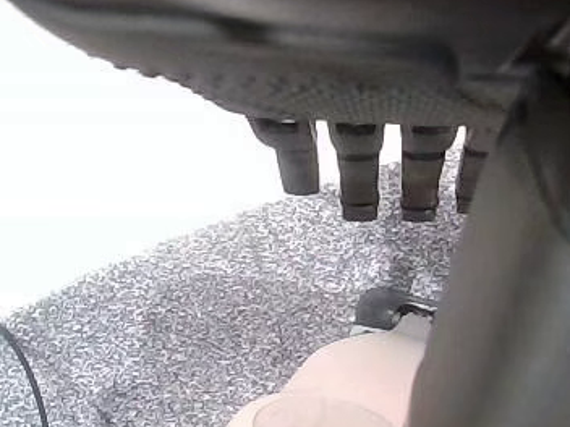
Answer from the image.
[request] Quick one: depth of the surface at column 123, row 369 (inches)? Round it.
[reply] Roughly 22 in.
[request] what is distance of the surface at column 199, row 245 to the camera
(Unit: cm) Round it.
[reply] The camera is 55 cm from the surface at column 199, row 245.
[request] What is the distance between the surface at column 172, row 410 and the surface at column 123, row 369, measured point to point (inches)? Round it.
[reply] They're about 3 in apart.
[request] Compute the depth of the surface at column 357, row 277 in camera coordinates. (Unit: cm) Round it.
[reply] Approximately 52 cm.
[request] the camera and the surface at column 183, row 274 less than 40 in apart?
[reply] yes
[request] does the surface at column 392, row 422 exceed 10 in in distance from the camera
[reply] no
